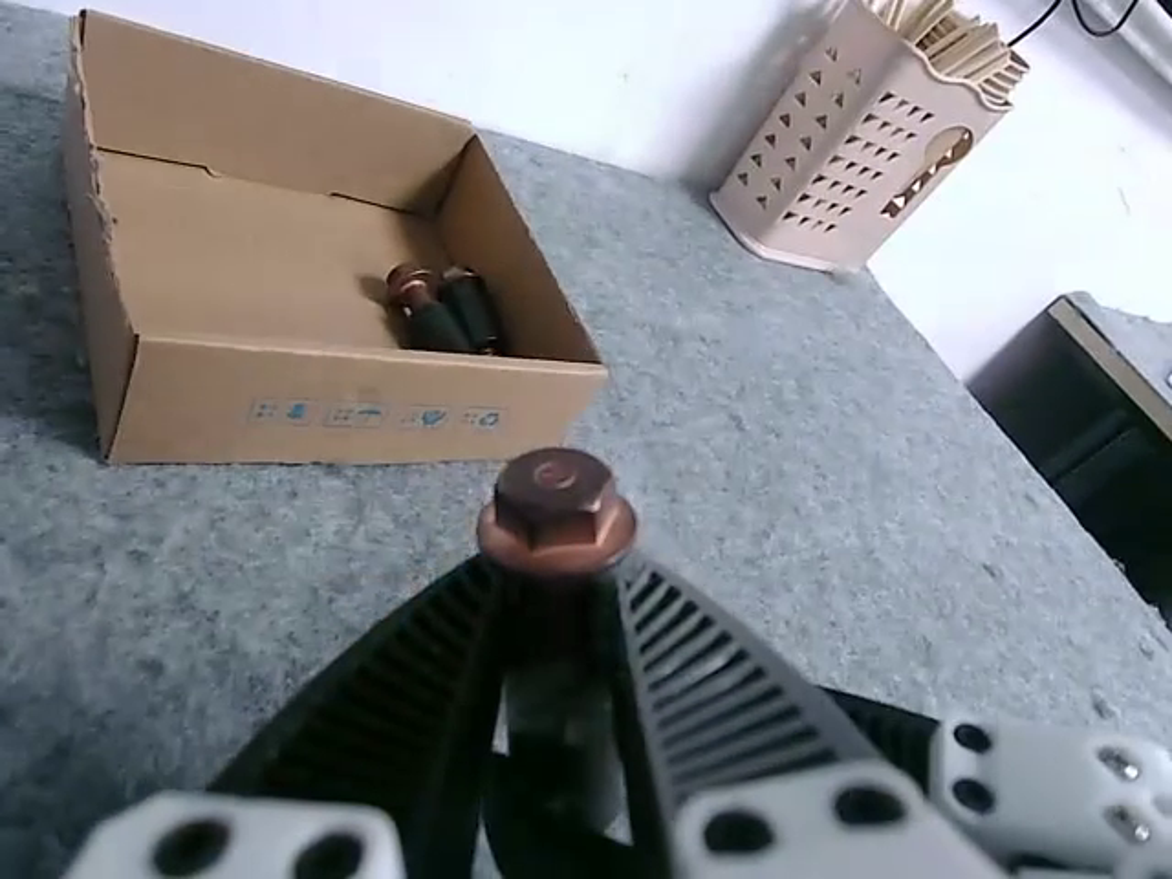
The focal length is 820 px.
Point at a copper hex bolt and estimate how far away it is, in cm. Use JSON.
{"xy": [559, 520], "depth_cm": 11.7}
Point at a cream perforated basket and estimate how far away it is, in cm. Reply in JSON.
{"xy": [868, 129], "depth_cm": 50.3}
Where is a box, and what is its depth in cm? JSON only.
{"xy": [249, 193], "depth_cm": 32.9}
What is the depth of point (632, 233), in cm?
50.6
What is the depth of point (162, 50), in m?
0.282
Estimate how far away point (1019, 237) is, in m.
0.775
